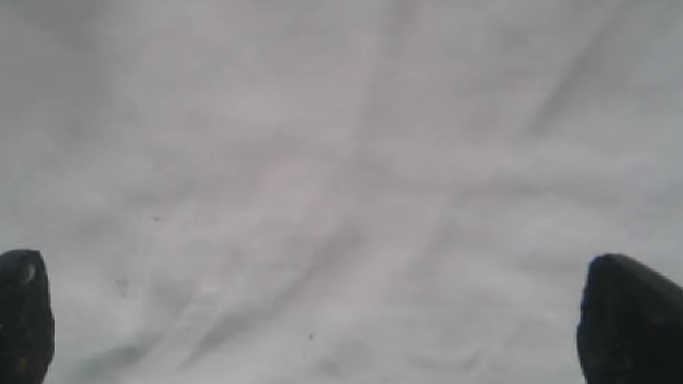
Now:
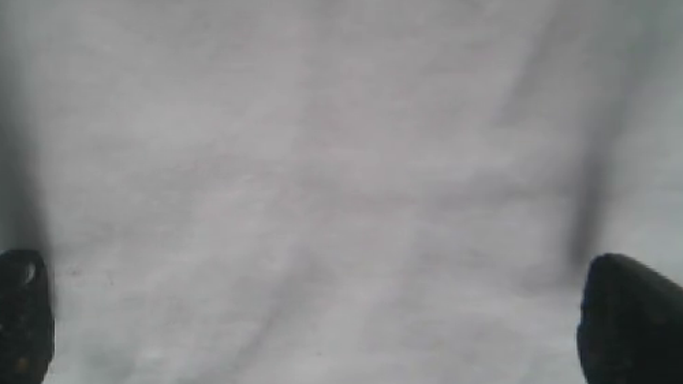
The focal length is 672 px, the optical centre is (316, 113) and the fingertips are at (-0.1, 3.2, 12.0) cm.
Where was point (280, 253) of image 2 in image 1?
[324, 219]
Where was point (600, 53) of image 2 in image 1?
[619, 86]
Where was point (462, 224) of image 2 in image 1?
[482, 211]
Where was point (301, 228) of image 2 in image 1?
[345, 201]
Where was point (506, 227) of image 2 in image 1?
[520, 217]
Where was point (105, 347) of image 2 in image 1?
[172, 281]
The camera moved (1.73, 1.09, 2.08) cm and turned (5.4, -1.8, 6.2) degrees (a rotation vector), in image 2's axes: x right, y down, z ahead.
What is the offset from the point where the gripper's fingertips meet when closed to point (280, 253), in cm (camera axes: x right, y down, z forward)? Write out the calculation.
In image 1: (324, 219)
Lens distortion: small
With the camera's turn undone = (324, 219) rotated by (-5.4, 1.8, -6.2) degrees = (361, 282)
Parallax in x = 361 − 280 = 81 px
Pixels from centre = 361 − 316 = 45 px
Depth = (focal length × move right − pixels from centre × move ahead) / parallax = (672 × 1.73 − 45 × 2.08) / 81 = (1162.56 − 93.6) / 81 = 1068.96 / 81 = 13.2 cm
Right of the camera = (x − centre x) × depth / focal length = (280 − 316) × 13.2 / 672 = -0.7 cm
Down from the camera = (y − centre y) × depth / focal length = (253 − 113) × 13.2 / 672 = 2.8 cm
Offset = (right, down, depth) − fingertips = (-0.7, 2.8, 13.2) − (-0.1, 3.2, 12.0) = (-0.6, -0.4, 1.2) cm
Between the fingers? maybe
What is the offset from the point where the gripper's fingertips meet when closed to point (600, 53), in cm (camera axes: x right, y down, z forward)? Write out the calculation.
In image 1: (619, 86)
Lens distortion: small
With the camera's turn undone = (619, 86) rotated by (-5.4, 1.8, -6.2) degrees = (643, 115)
Parallax in y = 115 − 53 = 62 px
Pixels from centre = 115 − 113 = 2 px
Depth = (focal length × move down − pixels from centre × move ahead) / parallax = (672 × 1.09 − 2 × 2.08) / 62 = (732.48 − 4.16) / 62 = 728.32 / 62 = 11.7 cm
Right of the camera = (x − centre x) × depth / focal length = (600 − 316) × 11.7 / 672 = 4.9 cm
Down from the camera = (y − centre y) × depth / focal length = (53 − 113) × 11.7 / 672 = -1.0 cm
Offset = (right, down, depth) − fingertips = (4.9, -1.0, 11.7) − (-0.1, 3.2, 12.0) = (5.0, -4.2, -0.3) cm
Between the fingers? no
